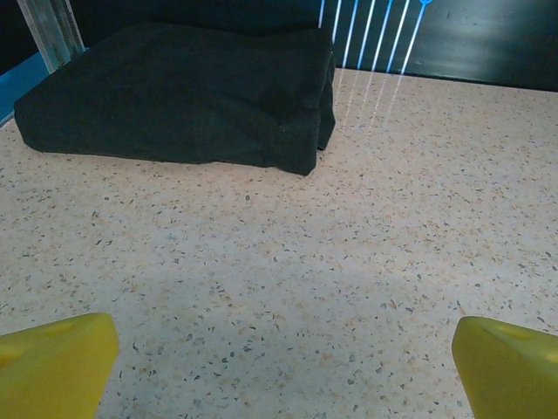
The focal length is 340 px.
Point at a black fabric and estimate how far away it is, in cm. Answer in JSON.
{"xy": [163, 92], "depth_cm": 26.1}
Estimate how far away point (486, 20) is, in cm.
37.3
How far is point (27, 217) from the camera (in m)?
0.22
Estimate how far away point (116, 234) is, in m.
0.22
